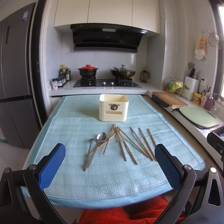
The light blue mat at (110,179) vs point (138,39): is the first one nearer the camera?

yep

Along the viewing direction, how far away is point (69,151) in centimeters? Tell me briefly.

Close to 39.6 centimeters.

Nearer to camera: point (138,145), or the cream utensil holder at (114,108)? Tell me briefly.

Point (138,145) is nearer.

